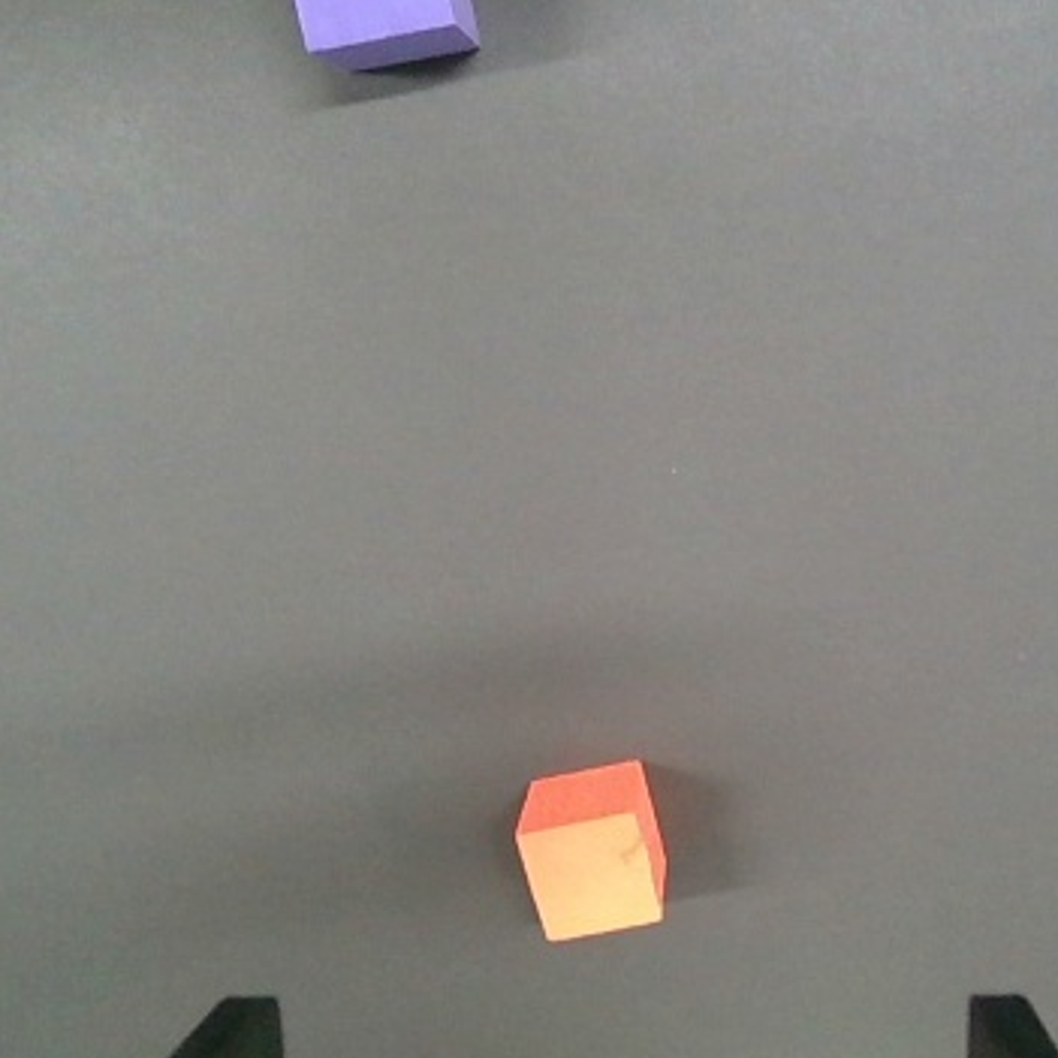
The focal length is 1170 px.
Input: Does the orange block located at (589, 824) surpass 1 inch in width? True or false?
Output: True.
